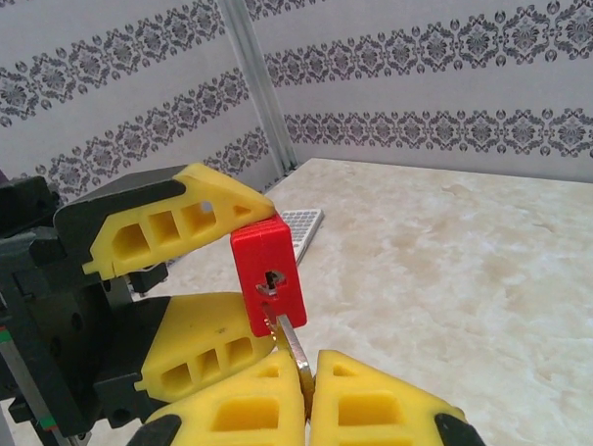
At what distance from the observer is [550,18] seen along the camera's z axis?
0.466 metres

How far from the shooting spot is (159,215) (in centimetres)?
12.8

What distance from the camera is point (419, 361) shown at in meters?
0.388

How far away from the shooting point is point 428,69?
23.68 inches

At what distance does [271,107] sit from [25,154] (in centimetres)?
47.5

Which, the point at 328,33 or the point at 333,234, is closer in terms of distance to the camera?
the point at 333,234

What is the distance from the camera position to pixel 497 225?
0.516m

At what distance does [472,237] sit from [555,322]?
159mm

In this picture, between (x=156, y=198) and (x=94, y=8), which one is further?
(x=94, y=8)

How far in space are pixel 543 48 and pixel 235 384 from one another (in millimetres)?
586

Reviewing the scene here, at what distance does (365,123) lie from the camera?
0.741 meters

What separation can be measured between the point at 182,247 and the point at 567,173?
0.606 meters

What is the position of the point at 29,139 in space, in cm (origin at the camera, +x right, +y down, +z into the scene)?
(-40.1, -12.5, 57.8)

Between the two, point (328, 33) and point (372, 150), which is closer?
point (328, 33)

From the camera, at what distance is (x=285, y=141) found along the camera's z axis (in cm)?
90.5

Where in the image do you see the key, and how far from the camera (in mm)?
[290, 342], 91 mm

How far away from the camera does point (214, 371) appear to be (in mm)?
143

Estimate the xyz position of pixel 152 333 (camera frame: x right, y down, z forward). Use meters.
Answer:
(-0.056, 0.043, 0.150)
